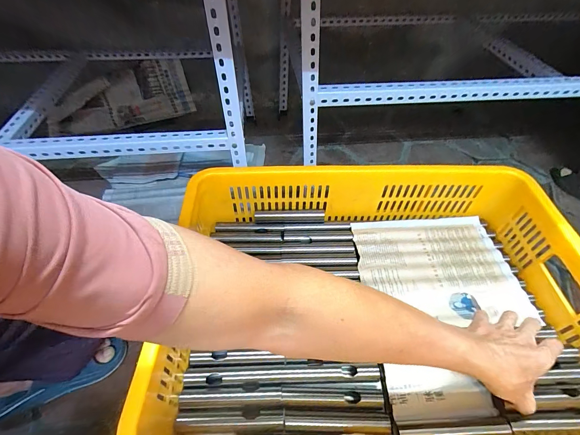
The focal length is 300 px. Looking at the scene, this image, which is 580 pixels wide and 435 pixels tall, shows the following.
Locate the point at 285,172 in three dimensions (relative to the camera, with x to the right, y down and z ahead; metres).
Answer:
(-0.008, -0.081, 0.535)

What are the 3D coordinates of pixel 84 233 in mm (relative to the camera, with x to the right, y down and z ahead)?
(-116, 9, 169)

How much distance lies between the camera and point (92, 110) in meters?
1.087

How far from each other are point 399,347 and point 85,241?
10.43 inches

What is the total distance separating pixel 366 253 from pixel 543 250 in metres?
0.283

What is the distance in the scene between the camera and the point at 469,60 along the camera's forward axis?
3.586ft

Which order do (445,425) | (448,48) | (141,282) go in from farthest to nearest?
(448,48)
(445,425)
(141,282)

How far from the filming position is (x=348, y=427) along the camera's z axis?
15.46 inches

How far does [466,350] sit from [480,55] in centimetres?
117.5

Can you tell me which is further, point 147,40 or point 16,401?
point 147,40

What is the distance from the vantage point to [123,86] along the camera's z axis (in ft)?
3.461

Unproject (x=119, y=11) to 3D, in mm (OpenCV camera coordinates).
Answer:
(-553, -670, 970)

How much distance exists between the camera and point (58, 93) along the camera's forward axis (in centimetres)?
102.9

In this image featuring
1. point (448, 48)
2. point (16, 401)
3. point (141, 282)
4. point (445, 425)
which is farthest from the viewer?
point (448, 48)

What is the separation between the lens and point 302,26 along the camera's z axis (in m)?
0.537

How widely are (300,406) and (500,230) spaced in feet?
1.608

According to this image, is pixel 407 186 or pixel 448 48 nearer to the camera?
pixel 407 186

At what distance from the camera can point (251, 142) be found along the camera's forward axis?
3.579 feet

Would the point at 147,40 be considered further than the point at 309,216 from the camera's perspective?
Yes

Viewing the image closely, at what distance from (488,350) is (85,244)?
1.262 feet

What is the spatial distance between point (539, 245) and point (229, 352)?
0.532 metres

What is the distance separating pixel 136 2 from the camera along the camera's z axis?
0.927 m

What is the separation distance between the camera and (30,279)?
15.6 centimetres
